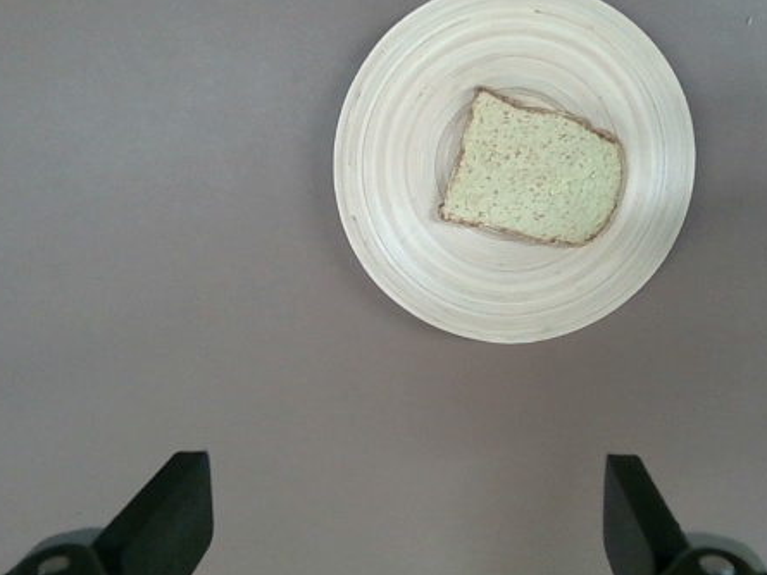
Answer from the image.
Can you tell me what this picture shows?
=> A slice of bread with a brown crust sits on a pale round plate on a plain grey surface, with two dark gripper fingers at the bottom edge.
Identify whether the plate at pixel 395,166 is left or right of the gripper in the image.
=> For the plate at pixel 395,166, it's left.
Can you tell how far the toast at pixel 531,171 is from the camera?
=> It's roughly 0.568 m from the lens.
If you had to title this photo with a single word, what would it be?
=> Bread
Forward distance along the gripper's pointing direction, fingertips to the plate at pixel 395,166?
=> 0.417 m ahead.
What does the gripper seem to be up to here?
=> It seems to be approaching a plate of food, perhaps to pick something up, though it isn't holding anything yet.
